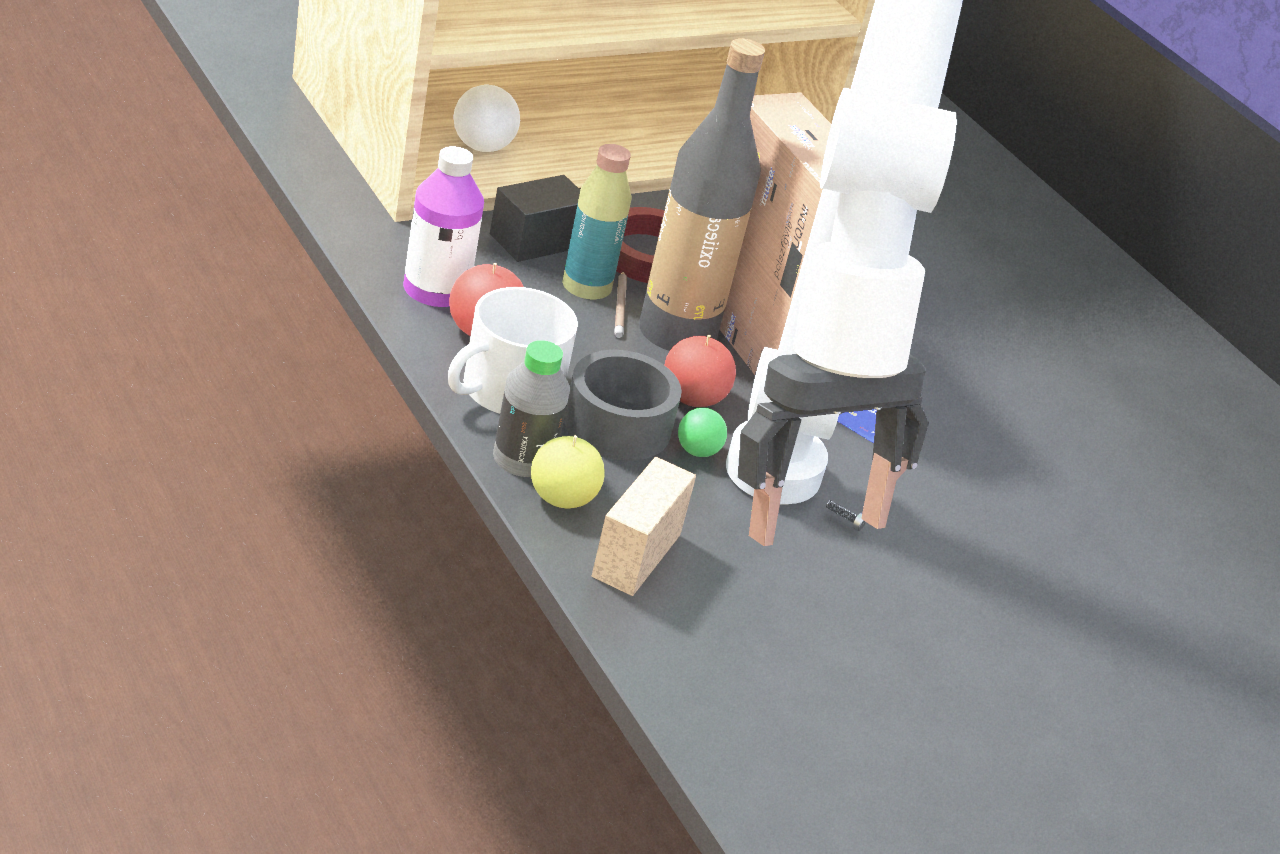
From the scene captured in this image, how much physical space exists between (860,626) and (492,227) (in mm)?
591

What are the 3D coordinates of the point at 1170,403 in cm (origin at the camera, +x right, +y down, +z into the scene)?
(52.2, -2.3, 189.4)

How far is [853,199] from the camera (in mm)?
1197

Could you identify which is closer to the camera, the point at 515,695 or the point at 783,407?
the point at 783,407

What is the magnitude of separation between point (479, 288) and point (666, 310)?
0.589ft

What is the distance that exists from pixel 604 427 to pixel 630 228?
14.34 inches

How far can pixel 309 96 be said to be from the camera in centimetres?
203.6

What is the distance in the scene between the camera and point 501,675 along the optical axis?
246.3 cm

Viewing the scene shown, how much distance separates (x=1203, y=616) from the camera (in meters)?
1.642

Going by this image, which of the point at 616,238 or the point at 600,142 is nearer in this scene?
the point at 616,238

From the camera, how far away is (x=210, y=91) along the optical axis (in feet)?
6.688

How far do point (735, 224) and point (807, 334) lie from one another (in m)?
0.513

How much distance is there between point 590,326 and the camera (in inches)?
71.23

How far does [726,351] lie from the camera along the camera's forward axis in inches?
67.77

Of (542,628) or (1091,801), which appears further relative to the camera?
(542,628)

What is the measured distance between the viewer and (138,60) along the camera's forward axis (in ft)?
11.507

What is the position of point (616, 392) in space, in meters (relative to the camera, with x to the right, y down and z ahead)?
(-0.021, -0.031, 1.722)
